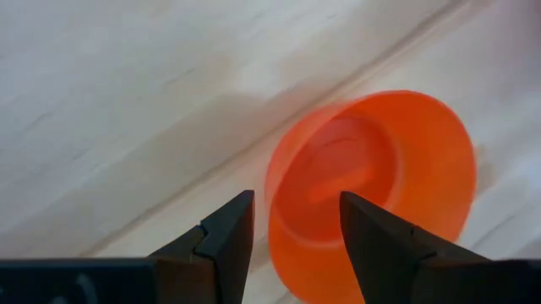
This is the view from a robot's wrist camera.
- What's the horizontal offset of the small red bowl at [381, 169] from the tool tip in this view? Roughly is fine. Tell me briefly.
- It's 0.06 m right.
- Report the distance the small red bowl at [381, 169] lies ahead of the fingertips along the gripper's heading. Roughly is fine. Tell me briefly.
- About 0.06 m.
